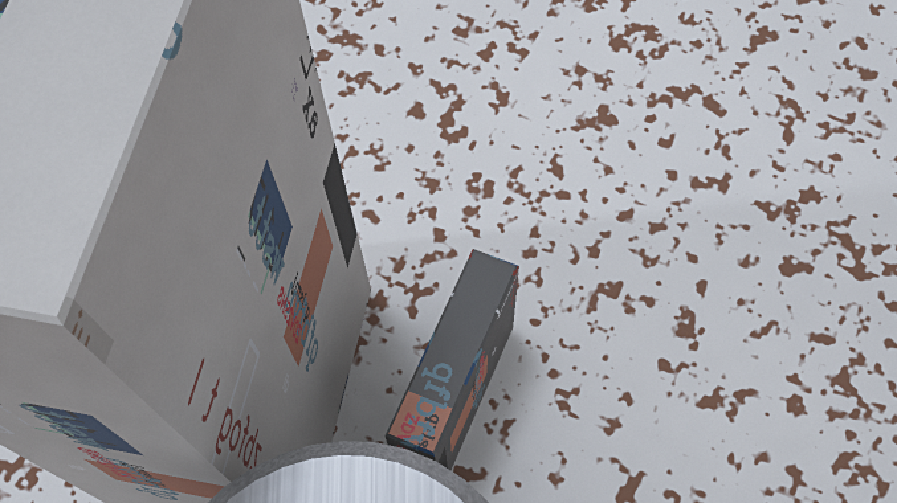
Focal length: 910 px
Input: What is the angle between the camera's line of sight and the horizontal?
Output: 62°
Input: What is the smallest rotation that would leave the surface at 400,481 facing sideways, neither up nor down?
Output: 90°
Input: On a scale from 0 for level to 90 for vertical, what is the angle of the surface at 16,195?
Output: 0°
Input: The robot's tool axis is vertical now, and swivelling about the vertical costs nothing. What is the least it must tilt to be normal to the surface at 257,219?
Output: 90°
